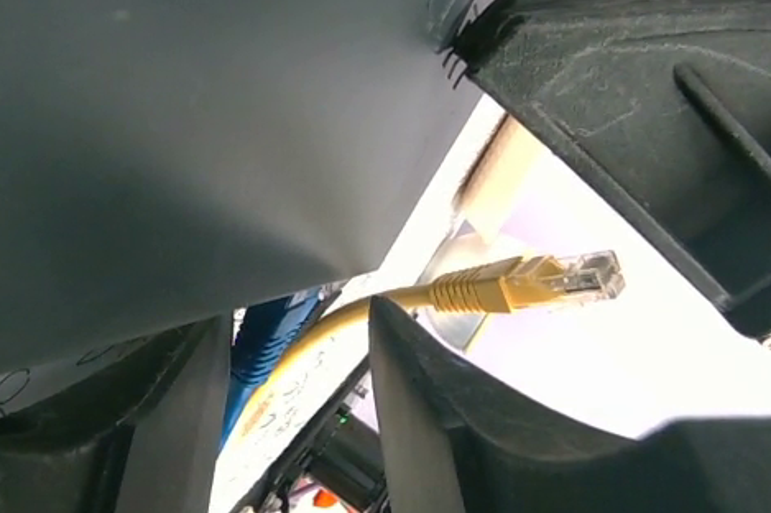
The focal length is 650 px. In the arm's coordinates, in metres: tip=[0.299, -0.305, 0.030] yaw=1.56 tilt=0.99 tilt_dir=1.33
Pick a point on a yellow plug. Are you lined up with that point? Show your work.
Yellow plug: pixel (528, 281)
Where the gripper would land if lowered vertically: (295, 307)
Error right in the picture ≈ 0.028 m
Error up in the picture ≈ 0.015 m
Picture right, in the arm's axes = (cos(yaw), sin(yaw)) = (cos(1.56), sin(1.56)) = (0.011, 1.000)
Picture up, in the arm's axes = (-sin(yaw), cos(yaw)) = (-1.000, 0.011)
Move = error right * picture right + error up * picture up = 0.028 * (0.011, 1.000) + 0.015 * (-1.000, 0.011) = (-0.015, 0.028) m
Goal = tip + move = (0.299, -0.305) + (-0.015, 0.028) = (0.284, -0.277) m
Length of the move = sqrt((-0.015)^2 + 0.028^2) = 0.032 m
Lined up (within 0.02 m)? 0.032 >= 0.02, so no
